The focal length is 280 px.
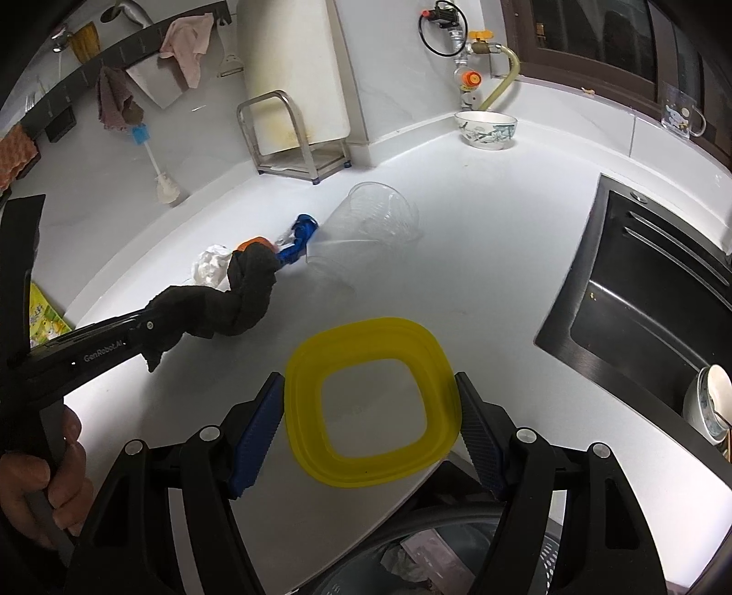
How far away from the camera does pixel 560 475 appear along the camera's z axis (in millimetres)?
58

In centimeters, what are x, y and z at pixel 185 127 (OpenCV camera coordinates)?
(-34.5, -35.2, 36.4)

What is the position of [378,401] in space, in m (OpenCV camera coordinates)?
(0.007, 0.057, 0.174)

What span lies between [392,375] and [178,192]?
52.6 centimetres

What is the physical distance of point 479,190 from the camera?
32.0 centimetres

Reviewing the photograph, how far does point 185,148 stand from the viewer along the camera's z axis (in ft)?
1.28

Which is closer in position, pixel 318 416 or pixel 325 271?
pixel 318 416

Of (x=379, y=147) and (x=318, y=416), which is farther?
(x=379, y=147)

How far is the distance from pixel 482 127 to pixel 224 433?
51.1 centimetres

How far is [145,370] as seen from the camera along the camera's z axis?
22.7cm

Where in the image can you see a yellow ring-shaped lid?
(302, 403)

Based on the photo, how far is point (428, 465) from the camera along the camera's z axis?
99mm

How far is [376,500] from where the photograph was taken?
0.13 m

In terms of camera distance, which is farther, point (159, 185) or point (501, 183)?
point (159, 185)

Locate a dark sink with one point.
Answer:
(641, 298)

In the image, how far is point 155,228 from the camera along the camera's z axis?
421 millimetres

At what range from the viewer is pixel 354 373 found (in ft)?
0.62

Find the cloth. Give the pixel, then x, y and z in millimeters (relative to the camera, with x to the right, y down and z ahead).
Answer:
[229, 307], at (-103, -4, 193)

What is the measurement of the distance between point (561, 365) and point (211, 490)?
0.20 m

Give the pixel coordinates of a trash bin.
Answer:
(412,559)

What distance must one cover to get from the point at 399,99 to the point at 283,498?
55.4 cm
